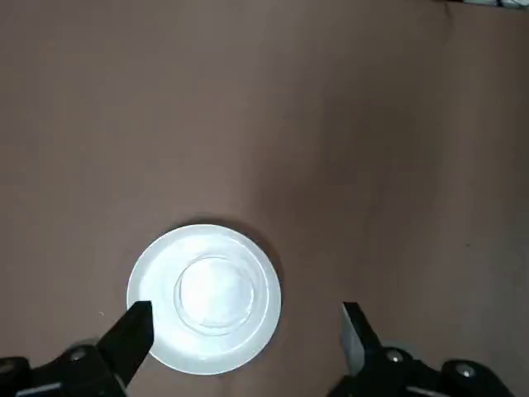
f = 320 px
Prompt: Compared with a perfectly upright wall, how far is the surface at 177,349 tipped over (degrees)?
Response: 69

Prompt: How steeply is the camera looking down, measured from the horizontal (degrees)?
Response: 88

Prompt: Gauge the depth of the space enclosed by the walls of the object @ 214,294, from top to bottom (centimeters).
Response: 1.1

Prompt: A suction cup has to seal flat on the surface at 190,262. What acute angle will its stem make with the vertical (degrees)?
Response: 4

